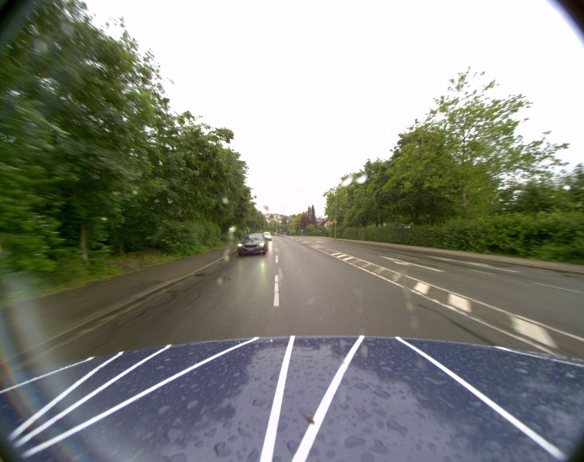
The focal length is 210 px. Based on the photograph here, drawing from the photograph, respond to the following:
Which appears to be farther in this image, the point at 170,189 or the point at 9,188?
the point at 170,189

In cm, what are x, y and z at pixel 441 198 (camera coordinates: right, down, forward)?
(1186, -277, 1638)

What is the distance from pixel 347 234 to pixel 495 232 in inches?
1009

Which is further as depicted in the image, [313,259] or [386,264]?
[313,259]

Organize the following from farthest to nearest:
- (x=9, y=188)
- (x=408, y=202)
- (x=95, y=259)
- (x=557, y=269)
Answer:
(x=408, y=202), (x=557, y=269), (x=95, y=259), (x=9, y=188)

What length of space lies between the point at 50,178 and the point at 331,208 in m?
43.9

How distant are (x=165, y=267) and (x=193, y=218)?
7.13 m

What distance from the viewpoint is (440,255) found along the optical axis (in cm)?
1354

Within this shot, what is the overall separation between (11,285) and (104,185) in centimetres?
311

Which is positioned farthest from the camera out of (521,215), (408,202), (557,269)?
(408,202)

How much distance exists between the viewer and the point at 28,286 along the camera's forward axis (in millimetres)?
4817

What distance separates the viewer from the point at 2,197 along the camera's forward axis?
13.8ft

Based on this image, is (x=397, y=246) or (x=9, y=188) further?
(x=397, y=246)

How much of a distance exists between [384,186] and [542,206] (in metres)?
11.7

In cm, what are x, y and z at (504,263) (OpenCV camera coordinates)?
(1031, 148, 1001)

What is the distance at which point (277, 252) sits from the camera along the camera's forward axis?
52.1 feet

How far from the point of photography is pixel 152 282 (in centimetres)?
678

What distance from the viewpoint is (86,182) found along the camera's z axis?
5770 millimetres

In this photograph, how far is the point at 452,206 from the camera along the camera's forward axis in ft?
67.4

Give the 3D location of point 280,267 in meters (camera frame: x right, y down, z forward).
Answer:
(-0.61, 1.57, 9.54)

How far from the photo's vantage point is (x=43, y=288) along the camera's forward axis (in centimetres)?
541

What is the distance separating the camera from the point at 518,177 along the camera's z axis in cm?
1745

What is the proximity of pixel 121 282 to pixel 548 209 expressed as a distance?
20459 mm
